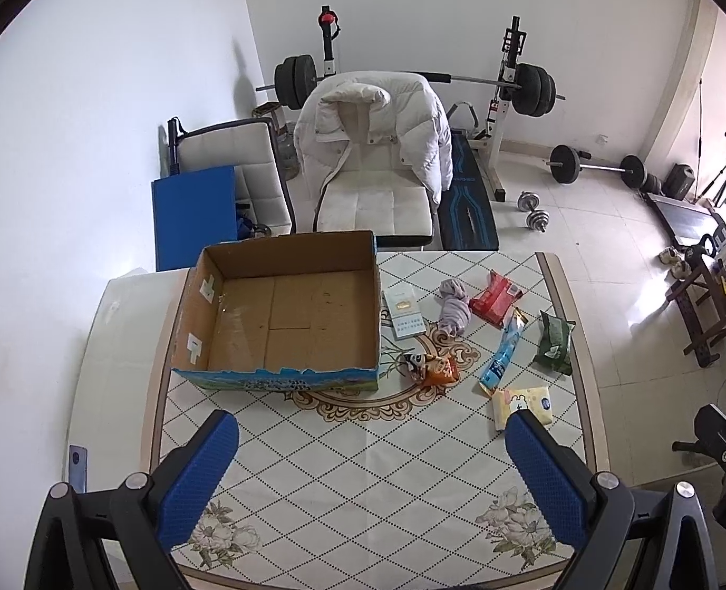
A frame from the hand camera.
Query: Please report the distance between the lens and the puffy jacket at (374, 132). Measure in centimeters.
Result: 116.2 cm
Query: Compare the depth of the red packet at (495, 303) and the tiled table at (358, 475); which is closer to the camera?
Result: The tiled table
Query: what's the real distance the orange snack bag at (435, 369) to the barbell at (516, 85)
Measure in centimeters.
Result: 174.0 cm
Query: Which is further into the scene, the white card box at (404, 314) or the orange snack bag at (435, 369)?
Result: The white card box
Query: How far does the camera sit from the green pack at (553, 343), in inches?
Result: 20.2 in
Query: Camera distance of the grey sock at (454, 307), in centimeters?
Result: 56.2 cm
